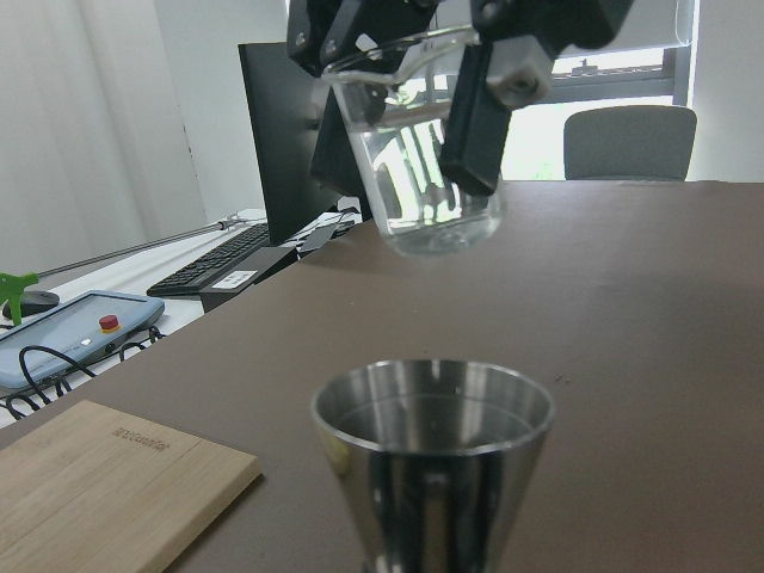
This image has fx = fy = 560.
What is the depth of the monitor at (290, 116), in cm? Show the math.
True size ≈ 31.4 cm
Edges: (278, 43), (309, 223)
Size in the image = √((309 − 278)² + (223 − 43)²) = 183 px
Distance from the camera = focal length × true size / size in the image = 560 × 31.4 / 183 = 96.1 cm
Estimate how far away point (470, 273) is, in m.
0.809
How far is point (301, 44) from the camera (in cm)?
19.3
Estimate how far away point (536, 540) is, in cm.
37.1
